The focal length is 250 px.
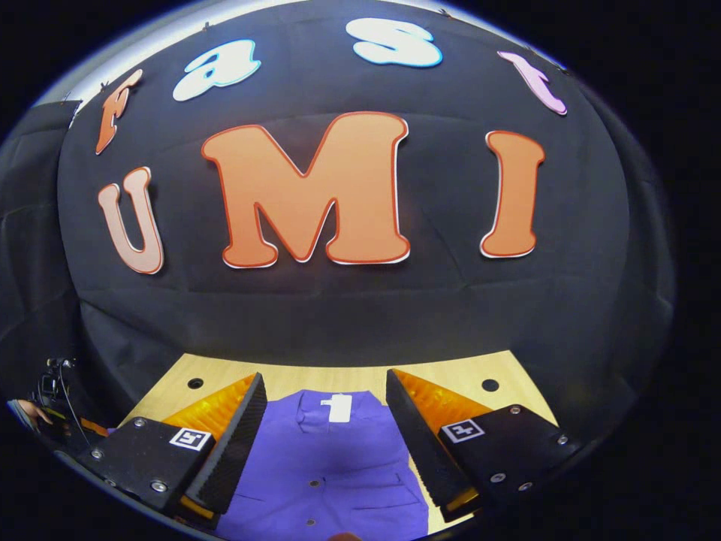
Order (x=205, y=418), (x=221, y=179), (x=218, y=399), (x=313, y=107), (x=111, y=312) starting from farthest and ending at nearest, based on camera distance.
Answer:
(x=111, y=312), (x=221, y=179), (x=313, y=107), (x=218, y=399), (x=205, y=418)

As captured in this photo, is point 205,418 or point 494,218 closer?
point 205,418

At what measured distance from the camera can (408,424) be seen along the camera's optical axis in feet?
0.320

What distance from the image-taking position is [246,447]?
0.078 metres

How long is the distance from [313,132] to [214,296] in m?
0.450

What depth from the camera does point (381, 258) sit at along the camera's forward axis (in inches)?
17.35

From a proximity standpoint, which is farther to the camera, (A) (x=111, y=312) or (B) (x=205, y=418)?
(A) (x=111, y=312)

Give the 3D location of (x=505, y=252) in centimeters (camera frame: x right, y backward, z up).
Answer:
(31.6, -45.0, 4.6)

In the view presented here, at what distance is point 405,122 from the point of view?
0.320 metres

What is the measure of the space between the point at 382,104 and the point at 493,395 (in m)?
0.761

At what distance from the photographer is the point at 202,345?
583mm

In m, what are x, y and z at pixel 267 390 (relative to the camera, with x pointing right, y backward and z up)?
(-0.238, -0.543, -0.371)

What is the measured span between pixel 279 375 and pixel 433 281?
513 millimetres

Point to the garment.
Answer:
[325,466]

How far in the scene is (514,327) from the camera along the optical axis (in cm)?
58.4

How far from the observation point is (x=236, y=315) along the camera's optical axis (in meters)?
0.516

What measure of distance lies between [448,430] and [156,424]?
0.120 metres

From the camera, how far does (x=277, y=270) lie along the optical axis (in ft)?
1.474
